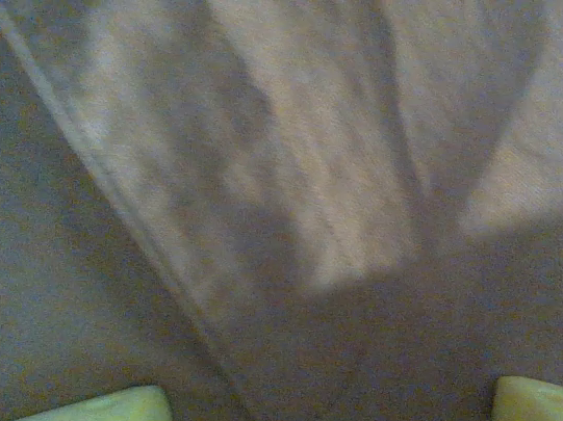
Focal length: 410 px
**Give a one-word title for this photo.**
Wrinkles

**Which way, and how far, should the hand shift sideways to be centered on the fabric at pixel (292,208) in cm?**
Should be 0.7 centimetres left.

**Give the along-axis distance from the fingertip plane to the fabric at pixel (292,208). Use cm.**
About 1.5 centimetres.

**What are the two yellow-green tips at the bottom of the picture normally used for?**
They are normally used for gripping and picking things up.

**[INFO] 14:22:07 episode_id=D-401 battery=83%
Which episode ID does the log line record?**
The log line records episode ID D-401.

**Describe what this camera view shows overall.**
A dim, grainy close-up shows wrinkled, brownish-grey cloth with a straight edge or seam running diagonally down the left side. Light falls across part of the cloth while the rest is in shadow. Two yellow-green gripper tips poke in at the bottom corners.

